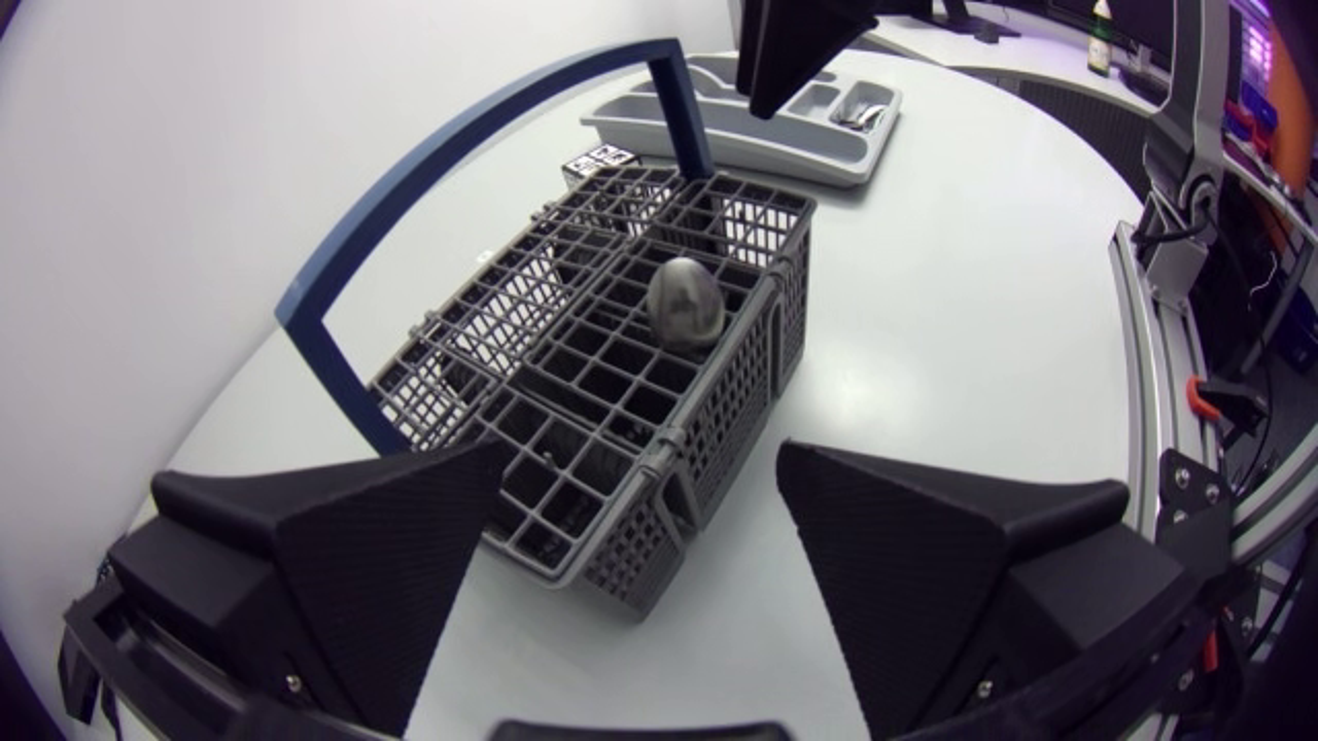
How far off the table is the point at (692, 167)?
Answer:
5.2 inches
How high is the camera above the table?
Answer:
10.0 inches
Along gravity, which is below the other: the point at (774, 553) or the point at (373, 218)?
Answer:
The point at (774, 553)
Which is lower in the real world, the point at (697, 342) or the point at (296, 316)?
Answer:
The point at (697, 342)
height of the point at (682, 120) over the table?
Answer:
6.3 inches
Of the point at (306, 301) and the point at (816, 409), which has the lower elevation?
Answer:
The point at (816, 409)
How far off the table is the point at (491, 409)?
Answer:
4.8 inches
